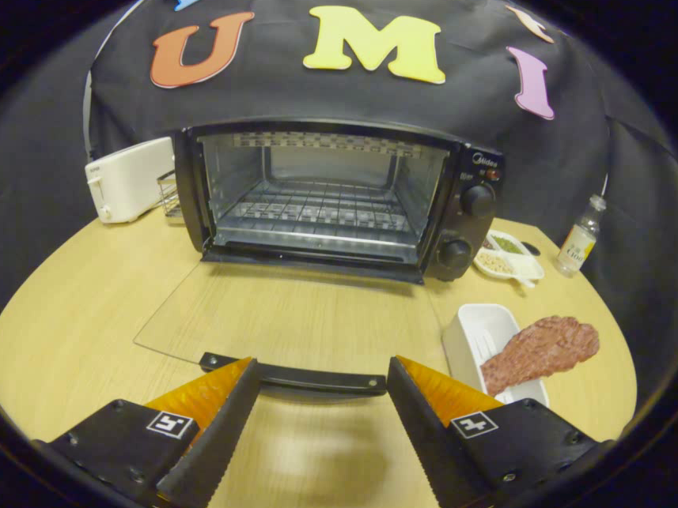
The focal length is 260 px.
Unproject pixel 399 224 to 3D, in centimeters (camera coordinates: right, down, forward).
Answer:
(8.2, -4.6, 34.0)

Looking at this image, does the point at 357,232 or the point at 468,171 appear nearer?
the point at 468,171

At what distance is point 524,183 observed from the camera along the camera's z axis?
590 millimetres

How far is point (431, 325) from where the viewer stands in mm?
258

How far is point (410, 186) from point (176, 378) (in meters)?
0.394

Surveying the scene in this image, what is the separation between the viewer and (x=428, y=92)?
1.560 ft

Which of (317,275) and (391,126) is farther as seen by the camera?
(317,275)

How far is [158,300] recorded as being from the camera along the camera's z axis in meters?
0.245

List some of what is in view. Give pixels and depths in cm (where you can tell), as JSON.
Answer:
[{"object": "white tray", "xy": [486, 339], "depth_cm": 23.7}, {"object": "toaster oven", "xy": [335, 197], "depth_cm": 41.6}, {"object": "bottle", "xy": [581, 240]}, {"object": "small dish", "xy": [509, 256], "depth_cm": 37.0}, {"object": "white toaster", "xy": [130, 179], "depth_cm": 34.3}, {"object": "worktop", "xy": [82, 306]}]

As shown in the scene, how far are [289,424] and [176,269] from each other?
0.268 metres

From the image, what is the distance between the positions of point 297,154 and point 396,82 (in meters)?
0.354

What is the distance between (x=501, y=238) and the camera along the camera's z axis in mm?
430

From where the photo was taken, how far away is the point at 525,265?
355mm

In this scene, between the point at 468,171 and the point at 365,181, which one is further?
the point at 365,181

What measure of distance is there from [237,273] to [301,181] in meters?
0.245

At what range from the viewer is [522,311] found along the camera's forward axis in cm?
28.1

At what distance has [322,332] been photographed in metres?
0.240

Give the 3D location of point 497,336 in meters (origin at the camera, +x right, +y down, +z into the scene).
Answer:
(0.178, 0.102, 0.228)
